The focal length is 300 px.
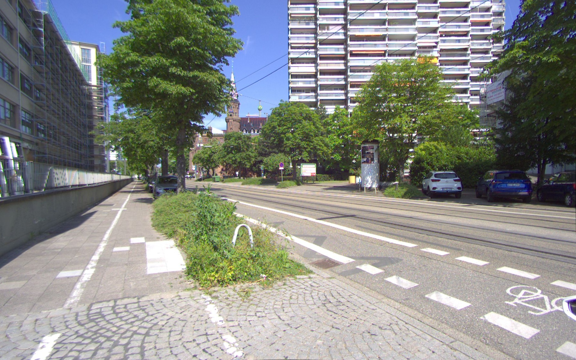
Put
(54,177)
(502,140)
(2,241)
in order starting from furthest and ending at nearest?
(502,140)
(54,177)
(2,241)

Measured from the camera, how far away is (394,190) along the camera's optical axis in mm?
20092

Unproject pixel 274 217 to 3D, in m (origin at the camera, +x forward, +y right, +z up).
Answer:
(10.13, -0.53, -1.17)

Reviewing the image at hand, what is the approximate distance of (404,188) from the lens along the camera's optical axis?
1956cm

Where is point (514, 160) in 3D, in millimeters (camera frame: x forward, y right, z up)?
(20687, 15708, 1497)

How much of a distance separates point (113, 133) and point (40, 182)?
17949mm

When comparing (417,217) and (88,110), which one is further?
(88,110)

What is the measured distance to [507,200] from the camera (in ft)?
50.3

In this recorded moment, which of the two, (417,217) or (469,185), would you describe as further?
(469,185)

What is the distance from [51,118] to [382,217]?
171ft

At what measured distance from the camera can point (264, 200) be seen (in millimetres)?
16316

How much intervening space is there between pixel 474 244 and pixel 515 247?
70 centimetres

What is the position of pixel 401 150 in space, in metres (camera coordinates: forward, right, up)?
(23.12, 8.71, 2.36)

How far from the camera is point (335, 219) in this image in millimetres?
9364

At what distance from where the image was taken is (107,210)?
1183 cm

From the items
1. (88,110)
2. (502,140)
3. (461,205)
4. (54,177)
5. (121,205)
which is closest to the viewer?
(54,177)

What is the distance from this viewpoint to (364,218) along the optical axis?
941 centimetres

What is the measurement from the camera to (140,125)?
2244cm

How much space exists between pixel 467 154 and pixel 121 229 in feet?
87.4

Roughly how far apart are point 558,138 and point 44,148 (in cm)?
5373

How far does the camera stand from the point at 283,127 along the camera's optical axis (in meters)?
37.7

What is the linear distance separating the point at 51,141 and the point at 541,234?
52172mm

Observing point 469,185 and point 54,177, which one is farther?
point 469,185
